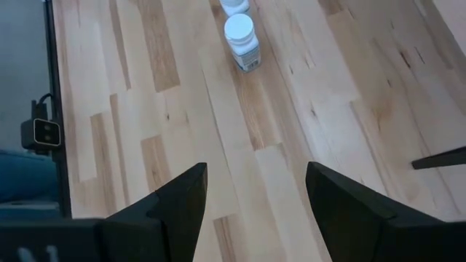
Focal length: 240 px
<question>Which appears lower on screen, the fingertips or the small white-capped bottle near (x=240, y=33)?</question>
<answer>The fingertips.</answer>
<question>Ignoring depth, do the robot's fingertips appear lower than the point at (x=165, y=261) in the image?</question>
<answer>No.</answer>
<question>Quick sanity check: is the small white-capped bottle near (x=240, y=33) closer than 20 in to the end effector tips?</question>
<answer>Yes.</answer>
